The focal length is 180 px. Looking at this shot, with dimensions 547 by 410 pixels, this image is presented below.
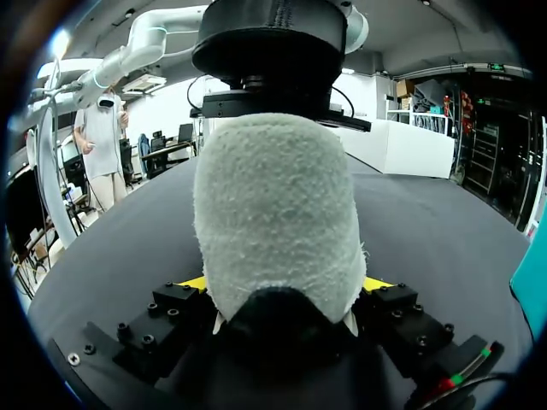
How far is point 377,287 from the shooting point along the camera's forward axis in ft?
0.27

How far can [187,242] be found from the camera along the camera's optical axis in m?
0.18

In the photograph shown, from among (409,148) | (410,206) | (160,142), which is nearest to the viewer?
(410,206)

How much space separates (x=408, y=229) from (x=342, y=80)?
490.1 centimetres

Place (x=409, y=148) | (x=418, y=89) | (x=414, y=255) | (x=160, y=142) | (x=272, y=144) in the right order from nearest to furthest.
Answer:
(x=272, y=144), (x=414, y=255), (x=409, y=148), (x=418, y=89), (x=160, y=142)

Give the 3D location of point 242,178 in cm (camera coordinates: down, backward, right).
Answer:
(-1.0, -5.7, -1.4)

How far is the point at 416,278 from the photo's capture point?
0.406 feet

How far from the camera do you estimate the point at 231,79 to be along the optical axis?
0.09m

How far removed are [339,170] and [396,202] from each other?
0.867 ft

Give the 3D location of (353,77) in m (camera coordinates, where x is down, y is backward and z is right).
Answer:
(-3.476, -3.505, 1.754)

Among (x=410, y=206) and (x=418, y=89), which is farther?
(x=418, y=89)

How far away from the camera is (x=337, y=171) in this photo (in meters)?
0.06

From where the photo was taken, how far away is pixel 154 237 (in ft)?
0.61

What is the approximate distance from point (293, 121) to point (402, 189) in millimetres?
357

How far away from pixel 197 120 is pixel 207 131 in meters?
0.18

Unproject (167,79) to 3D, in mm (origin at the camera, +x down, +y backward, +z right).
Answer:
(-3608, -3097, -3276)

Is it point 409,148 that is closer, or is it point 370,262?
point 370,262

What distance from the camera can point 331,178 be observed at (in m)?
0.06

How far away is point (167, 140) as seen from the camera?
4.01 meters

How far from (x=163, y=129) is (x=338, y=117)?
5658 mm

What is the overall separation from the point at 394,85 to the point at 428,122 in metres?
2.12

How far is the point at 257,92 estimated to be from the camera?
0.10m
